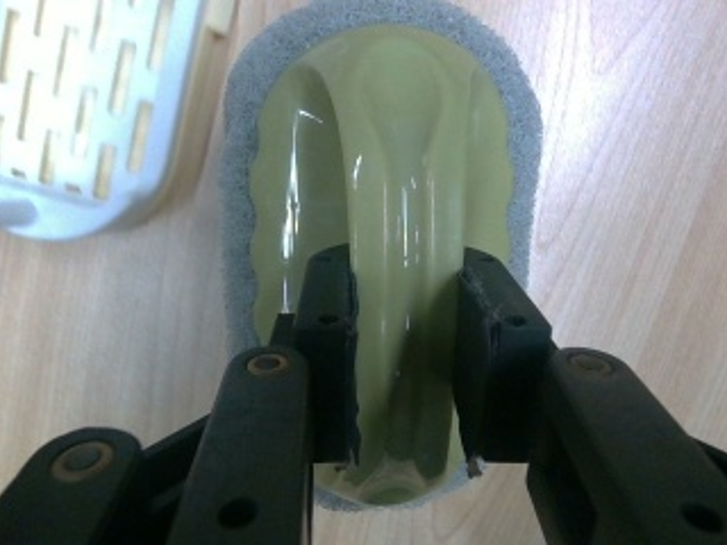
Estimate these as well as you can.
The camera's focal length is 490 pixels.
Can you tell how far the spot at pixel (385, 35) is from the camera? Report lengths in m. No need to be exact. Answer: roughly 0.10 m
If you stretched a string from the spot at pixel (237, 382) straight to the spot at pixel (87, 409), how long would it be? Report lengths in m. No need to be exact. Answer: roughly 0.15 m
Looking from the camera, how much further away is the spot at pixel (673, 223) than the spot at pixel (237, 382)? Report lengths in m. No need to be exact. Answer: roughly 0.10 m
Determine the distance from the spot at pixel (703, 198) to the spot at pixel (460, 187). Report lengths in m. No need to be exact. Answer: roughly 0.12 m
